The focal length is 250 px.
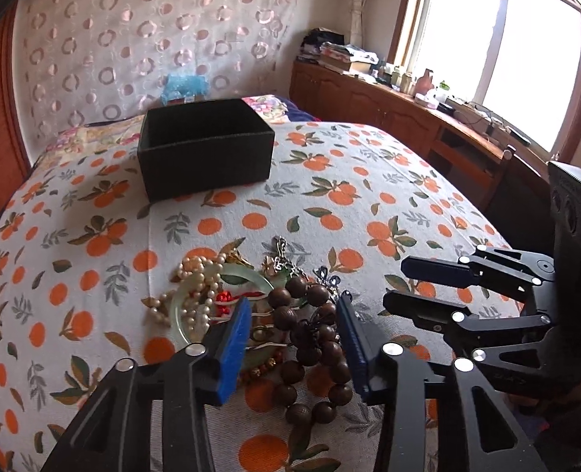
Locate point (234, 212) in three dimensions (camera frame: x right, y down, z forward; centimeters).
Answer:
(-5.0, -2.1, 21.5)

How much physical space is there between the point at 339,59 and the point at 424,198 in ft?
5.576

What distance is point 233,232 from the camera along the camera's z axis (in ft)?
0.653

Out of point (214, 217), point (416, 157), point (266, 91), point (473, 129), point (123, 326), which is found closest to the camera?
point (123, 326)

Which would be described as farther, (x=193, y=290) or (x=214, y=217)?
(x=214, y=217)

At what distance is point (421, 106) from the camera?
110.9 centimetres

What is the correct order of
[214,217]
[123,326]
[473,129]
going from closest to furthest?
[123,326] < [214,217] < [473,129]

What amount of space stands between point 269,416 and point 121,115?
2183mm

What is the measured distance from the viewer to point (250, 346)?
0.130m

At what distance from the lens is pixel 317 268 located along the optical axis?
187mm

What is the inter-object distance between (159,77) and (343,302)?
7.000 ft

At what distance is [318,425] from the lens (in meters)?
0.108

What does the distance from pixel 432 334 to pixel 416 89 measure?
1656 millimetres

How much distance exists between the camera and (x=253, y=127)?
0.258 m

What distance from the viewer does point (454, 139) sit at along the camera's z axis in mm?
1033

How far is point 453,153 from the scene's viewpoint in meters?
1.020

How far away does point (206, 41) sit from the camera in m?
1.414

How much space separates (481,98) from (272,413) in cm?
189.3

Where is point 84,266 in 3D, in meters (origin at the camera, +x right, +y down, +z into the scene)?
(-0.169, 0.024, 0.149)

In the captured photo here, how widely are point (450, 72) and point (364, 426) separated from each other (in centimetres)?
203.8

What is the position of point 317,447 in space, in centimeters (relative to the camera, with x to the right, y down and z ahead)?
(1.4, 11.6, 9.8)

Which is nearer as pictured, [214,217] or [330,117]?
[214,217]

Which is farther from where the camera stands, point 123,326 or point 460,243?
point 460,243
